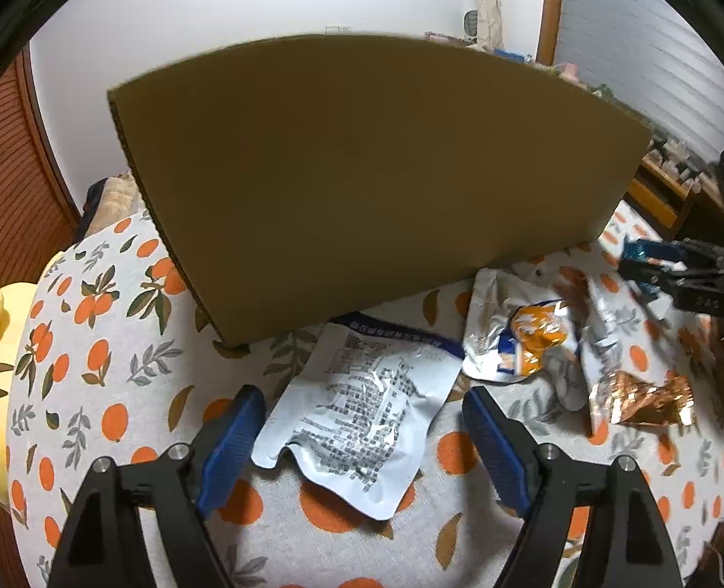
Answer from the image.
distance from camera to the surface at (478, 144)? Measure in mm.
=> 92 millimetres
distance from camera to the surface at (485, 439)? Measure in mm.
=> 86 millimetres
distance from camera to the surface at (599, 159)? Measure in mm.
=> 119 millimetres
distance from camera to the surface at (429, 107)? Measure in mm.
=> 75 millimetres
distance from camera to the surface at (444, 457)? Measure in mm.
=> 104 millimetres
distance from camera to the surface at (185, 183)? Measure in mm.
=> 68 millimetres
